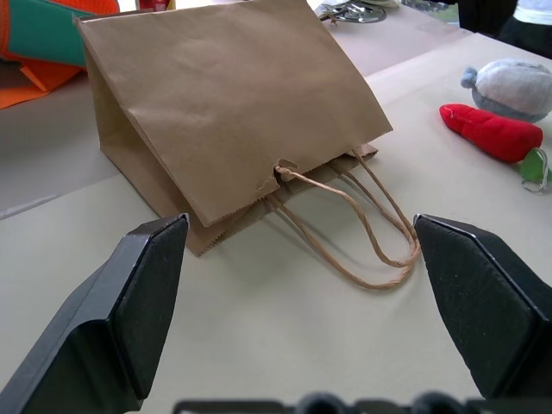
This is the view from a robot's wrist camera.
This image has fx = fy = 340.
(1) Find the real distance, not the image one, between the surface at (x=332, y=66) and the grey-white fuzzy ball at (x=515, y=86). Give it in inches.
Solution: Estimated: 9.1 inches.
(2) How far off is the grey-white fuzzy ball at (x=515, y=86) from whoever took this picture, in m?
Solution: Approximately 0.359 metres.
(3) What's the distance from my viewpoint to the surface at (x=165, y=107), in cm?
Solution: I'd estimate 21.0 centimetres.
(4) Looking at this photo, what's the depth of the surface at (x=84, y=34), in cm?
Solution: Somewhere near 20.8 centimetres.
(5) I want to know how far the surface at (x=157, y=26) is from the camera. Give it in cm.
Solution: 22.7 centimetres.
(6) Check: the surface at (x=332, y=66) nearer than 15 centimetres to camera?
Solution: No.
